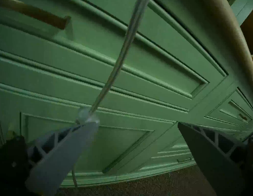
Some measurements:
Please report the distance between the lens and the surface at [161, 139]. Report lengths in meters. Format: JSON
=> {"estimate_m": 0.406}
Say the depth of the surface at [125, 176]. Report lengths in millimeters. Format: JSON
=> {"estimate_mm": 643}
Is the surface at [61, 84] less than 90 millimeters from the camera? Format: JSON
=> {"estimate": false}
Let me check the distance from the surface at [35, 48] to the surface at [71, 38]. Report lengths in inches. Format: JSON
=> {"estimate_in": 1.7}
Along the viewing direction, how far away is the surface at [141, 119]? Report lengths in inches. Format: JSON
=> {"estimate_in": 11.2}
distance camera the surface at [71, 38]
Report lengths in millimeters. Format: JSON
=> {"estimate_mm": 136}
